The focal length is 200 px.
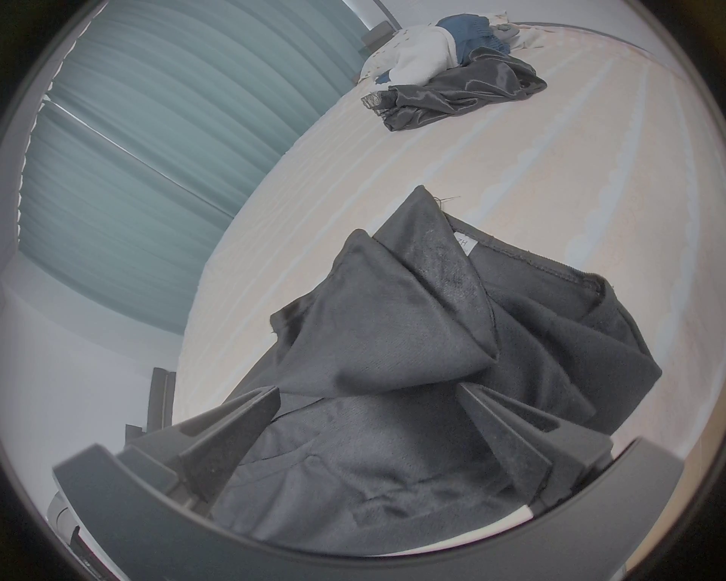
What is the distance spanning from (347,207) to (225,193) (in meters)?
1.475

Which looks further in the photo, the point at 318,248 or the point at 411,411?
the point at 318,248

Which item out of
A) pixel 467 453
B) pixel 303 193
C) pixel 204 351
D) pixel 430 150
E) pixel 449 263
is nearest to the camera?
pixel 467 453

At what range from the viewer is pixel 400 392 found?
4.32 inches

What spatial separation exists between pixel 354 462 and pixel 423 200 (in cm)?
19.7

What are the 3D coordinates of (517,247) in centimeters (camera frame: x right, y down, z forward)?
(10.3, -2.8, 10.8)

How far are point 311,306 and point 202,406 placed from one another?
46.6 cm

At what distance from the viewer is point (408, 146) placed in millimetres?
222

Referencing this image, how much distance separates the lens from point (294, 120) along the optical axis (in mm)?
1025

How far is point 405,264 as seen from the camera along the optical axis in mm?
145

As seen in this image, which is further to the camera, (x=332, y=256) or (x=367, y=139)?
(x=367, y=139)

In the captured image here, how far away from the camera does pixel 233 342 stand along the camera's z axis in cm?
31.8

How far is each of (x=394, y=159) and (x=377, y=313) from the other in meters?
0.211

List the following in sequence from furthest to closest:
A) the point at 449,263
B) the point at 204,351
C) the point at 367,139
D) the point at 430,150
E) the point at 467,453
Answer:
the point at 204,351 > the point at 367,139 > the point at 430,150 > the point at 449,263 > the point at 467,453

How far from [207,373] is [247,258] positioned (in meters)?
0.301

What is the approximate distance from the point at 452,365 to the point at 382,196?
188 mm

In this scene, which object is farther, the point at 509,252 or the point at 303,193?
the point at 303,193

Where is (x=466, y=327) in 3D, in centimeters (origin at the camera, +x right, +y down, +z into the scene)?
(5.8, 2.1, 10.1)

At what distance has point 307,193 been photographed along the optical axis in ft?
1.180

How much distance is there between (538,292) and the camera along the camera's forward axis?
0.290ft

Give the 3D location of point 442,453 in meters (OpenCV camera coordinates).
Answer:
(0.042, 0.085, 0.080)

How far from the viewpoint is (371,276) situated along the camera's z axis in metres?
0.152

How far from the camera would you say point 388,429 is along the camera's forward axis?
10.2 cm
